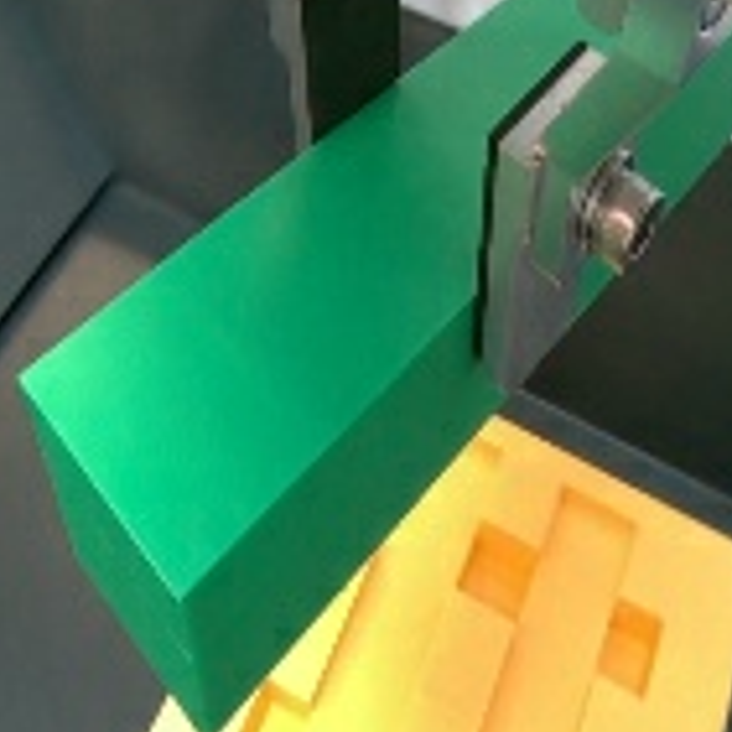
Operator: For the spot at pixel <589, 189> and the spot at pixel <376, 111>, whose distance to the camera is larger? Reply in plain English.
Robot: Of the spot at pixel <589, 189> and the spot at pixel <376, 111>, the more remote from the camera is the spot at pixel <376, 111>.
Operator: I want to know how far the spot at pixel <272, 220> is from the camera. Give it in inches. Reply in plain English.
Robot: Relative to the camera, the spot at pixel <272, 220> sits at a depth of 5.2 inches.
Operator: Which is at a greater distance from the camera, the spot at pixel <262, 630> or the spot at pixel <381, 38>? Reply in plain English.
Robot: Of the spot at pixel <262, 630> and the spot at pixel <381, 38>, the one with the larger depth is the spot at pixel <381, 38>.
